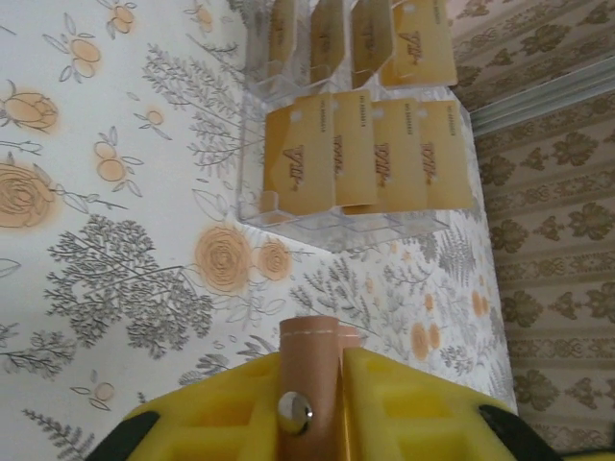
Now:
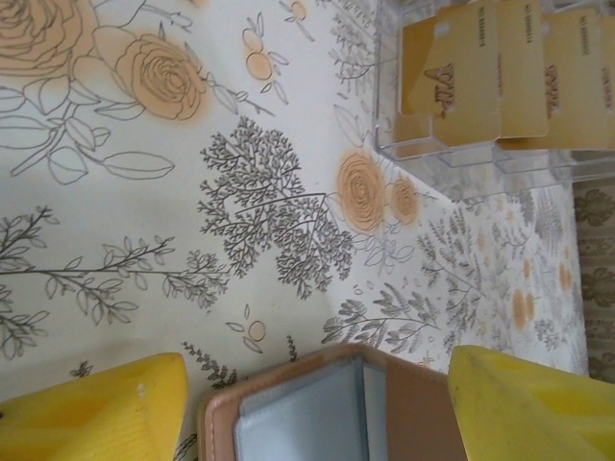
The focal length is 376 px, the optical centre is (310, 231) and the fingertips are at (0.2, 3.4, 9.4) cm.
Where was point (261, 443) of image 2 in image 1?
out of view
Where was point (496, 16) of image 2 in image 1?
[333, 107]
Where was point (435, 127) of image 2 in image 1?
[282, 201]
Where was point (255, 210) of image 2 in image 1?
[104, 290]
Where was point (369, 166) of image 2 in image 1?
[232, 236]
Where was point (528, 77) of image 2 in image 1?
[361, 155]
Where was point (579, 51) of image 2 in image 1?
[405, 131]
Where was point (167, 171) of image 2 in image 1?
[12, 270]
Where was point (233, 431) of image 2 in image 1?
out of view
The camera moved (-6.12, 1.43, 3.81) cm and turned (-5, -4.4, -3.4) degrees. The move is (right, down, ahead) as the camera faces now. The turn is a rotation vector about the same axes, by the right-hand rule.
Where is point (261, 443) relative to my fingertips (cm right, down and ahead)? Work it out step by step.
Same point in image 1: out of view, so can't triangulate
Estimated depth ~ 12.3 cm
Right of the camera = (x - centre x) * depth / focal length = (261 - 310) * 12.3 / 376 = -1.6 cm
Down from the camera = (y - centre y) * depth / focal length = (443 - 231) * 12.3 / 376 = 6.9 cm
From the fingertips = (right, down, depth) - fingertips = (-1.6, 6.9, 12.3) - (0.2, 3.4, 9.4) = (-1.8, 3.5, 2.9) cm
Between the fingers? no
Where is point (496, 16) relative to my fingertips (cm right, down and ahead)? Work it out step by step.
Same point in image 1: (333, 107)
Lens distortion: small
With the camera's turn undone = (333, 107) rotated by (5, 4.4, 3.4) degrees = (372, 71)
Parallax in x = 372 - 496 = -124 px
Pixels from centre = 372 - 310 = 62 px
Depth = (focal length * move right - pixels from centre * move ahead) / parallax = (376 * (-6.12) - 62 * 3.81) / (-124) = (-2301.12 - 236.22) / (-124) = -2537.34 / (-124) = 20.5 cm
Right of the camera ~ 10.3 cm
Down from the camera ~ -11.9 cm
From the fingertips = (right, down, depth) - fingertips = (10.3, -11.9, 20.5) - (0.2, 3.4, 9.4) = (10.1, -15.3, 11.1) cm
Between the fingers? no
